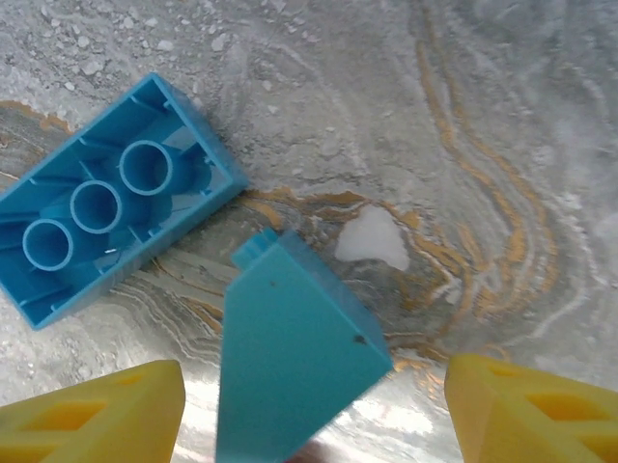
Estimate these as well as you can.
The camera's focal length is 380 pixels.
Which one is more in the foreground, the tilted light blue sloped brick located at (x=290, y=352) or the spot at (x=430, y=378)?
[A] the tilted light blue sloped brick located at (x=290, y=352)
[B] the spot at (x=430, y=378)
A
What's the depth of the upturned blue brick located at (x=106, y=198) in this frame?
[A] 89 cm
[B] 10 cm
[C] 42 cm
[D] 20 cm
B
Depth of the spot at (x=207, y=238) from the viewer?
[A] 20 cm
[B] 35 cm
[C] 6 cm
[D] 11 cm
D
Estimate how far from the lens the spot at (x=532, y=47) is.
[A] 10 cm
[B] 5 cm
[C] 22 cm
A
